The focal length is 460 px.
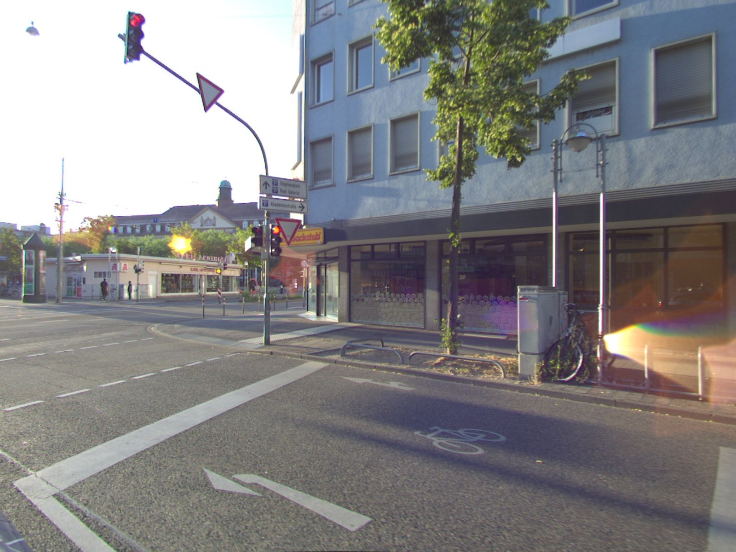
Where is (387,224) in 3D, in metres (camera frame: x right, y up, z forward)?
(0.60, 1.63, 15.08)

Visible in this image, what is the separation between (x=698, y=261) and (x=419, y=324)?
8.41 metres

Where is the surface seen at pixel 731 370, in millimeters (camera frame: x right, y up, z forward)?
(6419, -1639, 8538)

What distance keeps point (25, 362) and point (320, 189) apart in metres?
10.8

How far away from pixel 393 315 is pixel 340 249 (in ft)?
9.99

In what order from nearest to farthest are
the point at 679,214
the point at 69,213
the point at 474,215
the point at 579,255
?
the point at 679,214
the point at 579,255
the point at 474,215
the point at 69,213

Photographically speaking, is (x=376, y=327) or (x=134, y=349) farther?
(x=376, y=327)

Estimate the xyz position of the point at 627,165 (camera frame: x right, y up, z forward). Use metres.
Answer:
(6.04, 2.50, 11.07)

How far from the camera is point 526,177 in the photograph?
12.5m

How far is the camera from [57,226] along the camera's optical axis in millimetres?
33637

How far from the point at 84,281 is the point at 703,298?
147 ft

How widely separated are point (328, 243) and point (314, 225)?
9.20 ft

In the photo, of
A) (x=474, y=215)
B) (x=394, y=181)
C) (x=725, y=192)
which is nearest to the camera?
(x=725, y=192)

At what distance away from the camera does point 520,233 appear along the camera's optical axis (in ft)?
38.9

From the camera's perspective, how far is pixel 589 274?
632 inches

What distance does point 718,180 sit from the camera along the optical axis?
33.0 ft

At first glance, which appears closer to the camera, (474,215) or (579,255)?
(579,255)

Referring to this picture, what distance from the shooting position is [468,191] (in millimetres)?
13445

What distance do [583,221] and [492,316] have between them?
392 cm

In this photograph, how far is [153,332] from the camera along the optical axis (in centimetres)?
1530

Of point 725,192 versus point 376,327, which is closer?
point 725,192

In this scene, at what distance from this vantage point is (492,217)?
11165mm

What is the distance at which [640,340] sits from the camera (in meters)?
11.0
